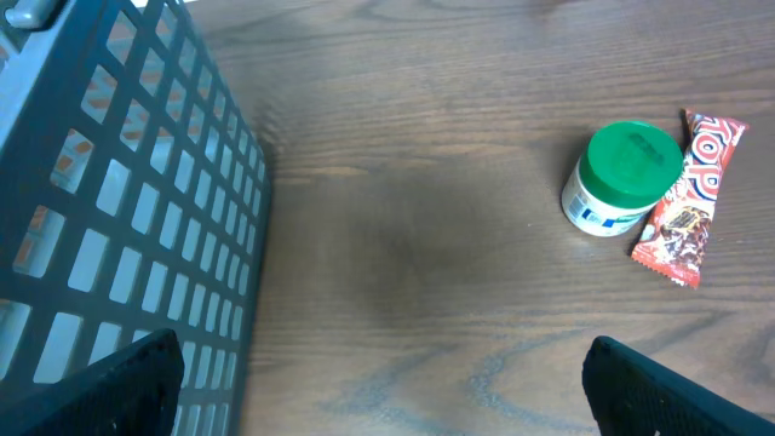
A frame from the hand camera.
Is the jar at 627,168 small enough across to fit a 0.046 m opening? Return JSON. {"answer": false}
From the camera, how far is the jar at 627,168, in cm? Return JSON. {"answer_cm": 28.8}
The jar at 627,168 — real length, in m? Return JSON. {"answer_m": 0.099}
